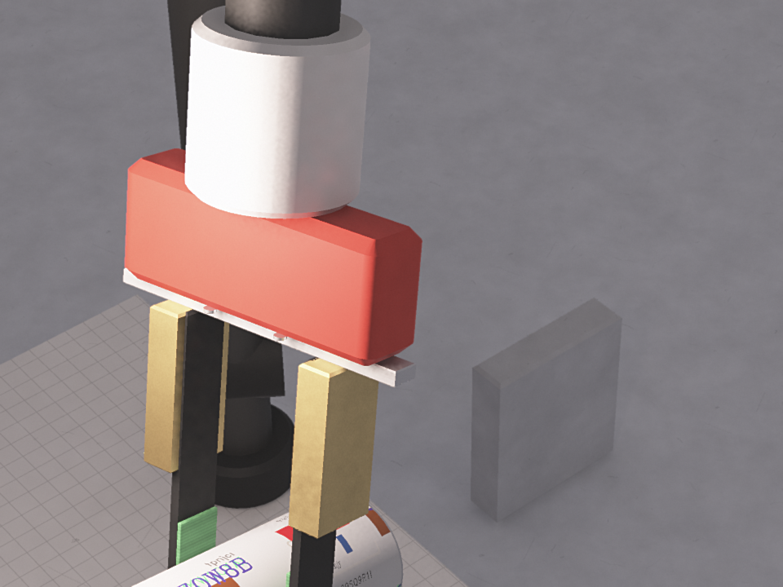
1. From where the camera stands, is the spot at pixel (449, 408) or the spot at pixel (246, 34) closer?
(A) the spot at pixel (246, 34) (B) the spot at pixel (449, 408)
A
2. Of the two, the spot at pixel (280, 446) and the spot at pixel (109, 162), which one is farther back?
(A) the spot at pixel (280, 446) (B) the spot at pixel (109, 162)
B
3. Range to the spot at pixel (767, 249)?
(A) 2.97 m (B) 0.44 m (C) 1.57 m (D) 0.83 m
A
